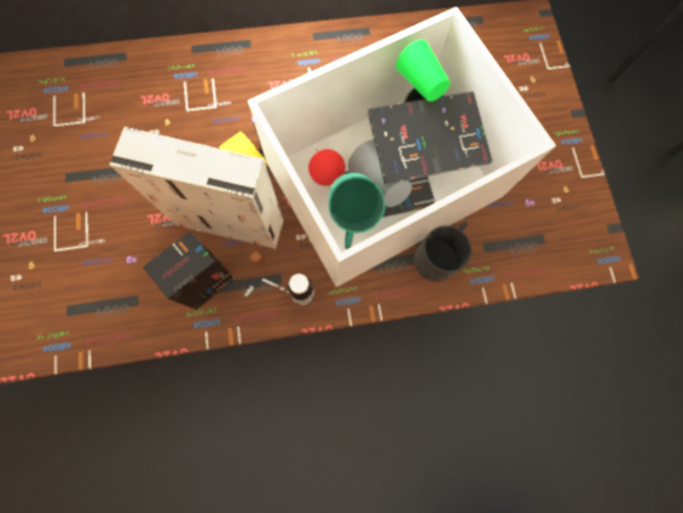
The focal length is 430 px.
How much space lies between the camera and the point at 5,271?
83.8cm

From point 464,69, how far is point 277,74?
0.41 metres

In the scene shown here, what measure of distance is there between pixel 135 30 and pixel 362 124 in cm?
53.0

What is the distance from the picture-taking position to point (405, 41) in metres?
0.75

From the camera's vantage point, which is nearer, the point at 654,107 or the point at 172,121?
the point at 172,121

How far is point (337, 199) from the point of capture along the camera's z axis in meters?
0.77

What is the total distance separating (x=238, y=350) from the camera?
1.45m

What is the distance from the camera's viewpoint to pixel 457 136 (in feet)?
2.50

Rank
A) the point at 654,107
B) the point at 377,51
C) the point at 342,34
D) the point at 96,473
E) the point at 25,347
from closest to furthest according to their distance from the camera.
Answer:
the point at 377,51, the point at 25,347, the point at 342,34, the point at 96,473, the point at 654,107

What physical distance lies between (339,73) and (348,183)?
7.28 inches

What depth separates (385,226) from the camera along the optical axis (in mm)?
878

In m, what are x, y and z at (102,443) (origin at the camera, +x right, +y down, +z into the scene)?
(-0.749, 0.585, 1.374)

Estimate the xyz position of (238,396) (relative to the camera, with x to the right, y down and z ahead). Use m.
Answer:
(-0.334, 0.455, 1.418)

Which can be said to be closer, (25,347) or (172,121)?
(25,347)

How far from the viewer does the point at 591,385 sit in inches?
57.35

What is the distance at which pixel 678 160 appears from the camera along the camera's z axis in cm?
167.2

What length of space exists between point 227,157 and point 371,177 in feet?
0.88
